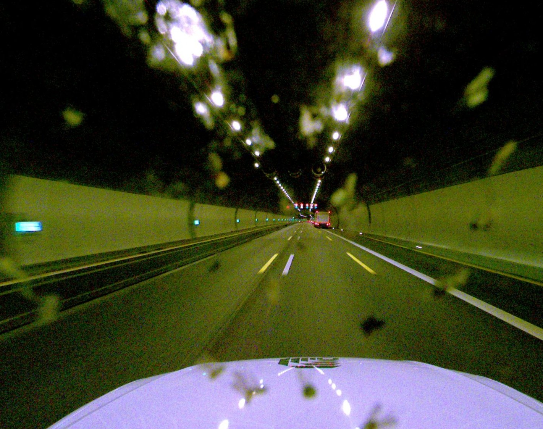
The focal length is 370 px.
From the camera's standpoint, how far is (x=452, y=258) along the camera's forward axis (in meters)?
13.4

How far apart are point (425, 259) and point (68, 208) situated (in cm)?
1426

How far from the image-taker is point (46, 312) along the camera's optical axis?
6421 mm

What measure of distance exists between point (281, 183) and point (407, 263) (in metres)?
51.7

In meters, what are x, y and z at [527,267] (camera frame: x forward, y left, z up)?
(10.00, -7.35, -1.51)

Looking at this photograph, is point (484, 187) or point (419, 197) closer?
point (484, 187)

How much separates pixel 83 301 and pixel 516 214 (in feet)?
41.9

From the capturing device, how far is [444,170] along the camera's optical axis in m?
16.7

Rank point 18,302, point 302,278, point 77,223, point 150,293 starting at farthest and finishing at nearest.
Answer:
point 77,223 > point 302,278 > point 150,293 > point 18,302

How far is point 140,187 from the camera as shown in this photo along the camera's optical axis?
71.1ft

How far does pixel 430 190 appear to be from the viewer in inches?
769

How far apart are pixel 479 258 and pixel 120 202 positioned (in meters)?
17.0

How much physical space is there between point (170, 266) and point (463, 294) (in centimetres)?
851

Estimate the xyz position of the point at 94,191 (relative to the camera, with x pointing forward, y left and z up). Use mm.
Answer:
(17572, 7908, 1011)

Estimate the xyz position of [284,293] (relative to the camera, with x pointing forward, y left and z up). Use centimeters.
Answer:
(762, -29, -161)

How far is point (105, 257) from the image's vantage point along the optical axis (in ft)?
52.4

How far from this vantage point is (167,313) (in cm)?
628

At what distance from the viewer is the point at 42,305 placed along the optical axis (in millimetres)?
6361

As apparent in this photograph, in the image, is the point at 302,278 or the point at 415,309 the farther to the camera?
the point at 302,278

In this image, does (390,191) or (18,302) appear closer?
(18,302)

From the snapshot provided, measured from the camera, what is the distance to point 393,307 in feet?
20.3

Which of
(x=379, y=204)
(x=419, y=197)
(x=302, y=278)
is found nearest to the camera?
(x=302, y=278)

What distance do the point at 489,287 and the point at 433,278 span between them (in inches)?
57.8
